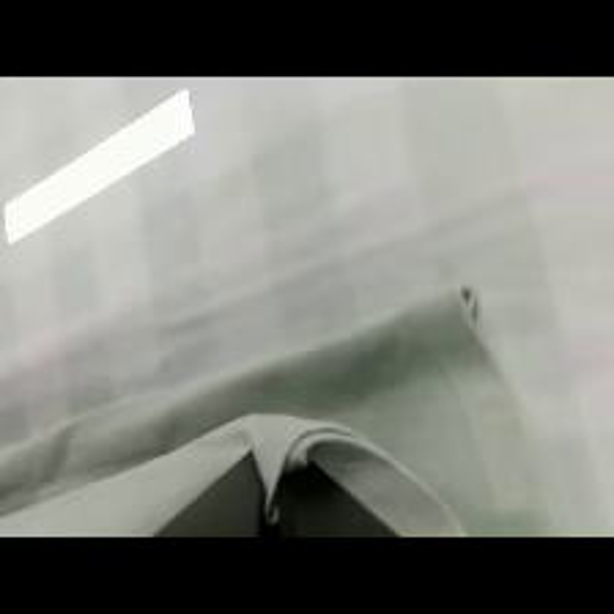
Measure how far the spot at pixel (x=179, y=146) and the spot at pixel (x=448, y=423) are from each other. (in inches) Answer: 8 in.
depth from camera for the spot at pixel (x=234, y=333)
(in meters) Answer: 0.31 m.
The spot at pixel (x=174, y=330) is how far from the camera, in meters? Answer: 0.34 m.
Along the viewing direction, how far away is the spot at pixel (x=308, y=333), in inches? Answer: 11 in.
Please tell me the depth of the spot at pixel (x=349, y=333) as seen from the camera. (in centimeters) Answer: 28 cm.
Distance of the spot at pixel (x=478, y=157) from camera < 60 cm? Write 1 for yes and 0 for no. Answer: 1
